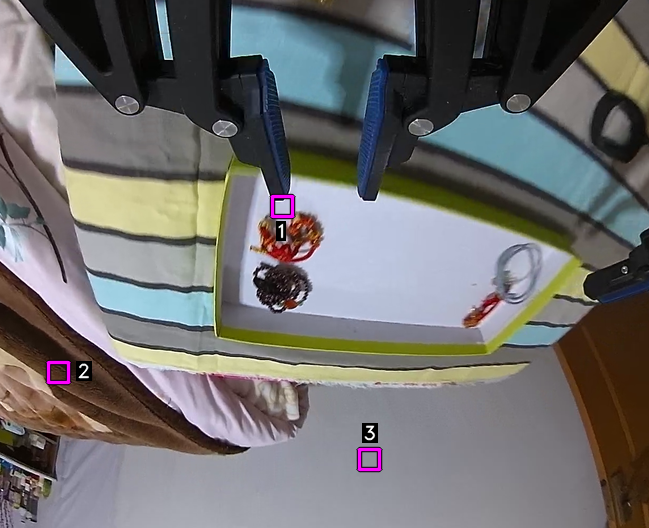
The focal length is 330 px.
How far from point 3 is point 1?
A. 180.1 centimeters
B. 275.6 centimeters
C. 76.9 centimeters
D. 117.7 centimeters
D
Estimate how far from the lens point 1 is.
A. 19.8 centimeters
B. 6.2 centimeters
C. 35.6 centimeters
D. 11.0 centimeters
A
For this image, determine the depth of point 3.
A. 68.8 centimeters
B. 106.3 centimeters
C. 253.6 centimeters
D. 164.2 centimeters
B
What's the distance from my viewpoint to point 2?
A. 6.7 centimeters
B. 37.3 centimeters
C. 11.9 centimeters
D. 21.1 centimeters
B
